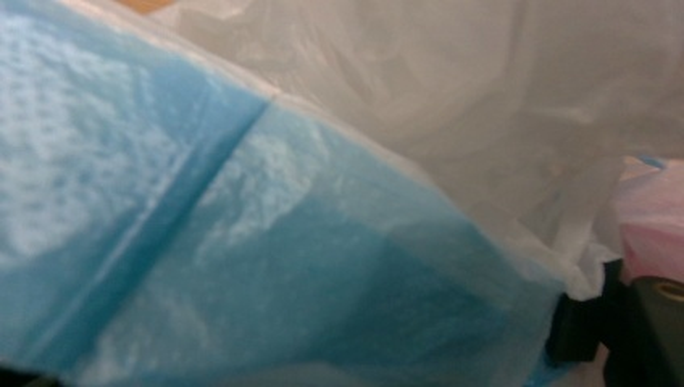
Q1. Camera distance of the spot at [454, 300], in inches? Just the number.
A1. 2.9

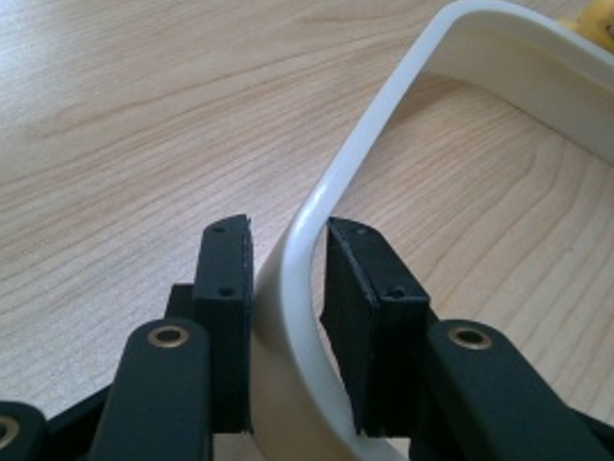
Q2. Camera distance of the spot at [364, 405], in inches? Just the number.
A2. 3.1

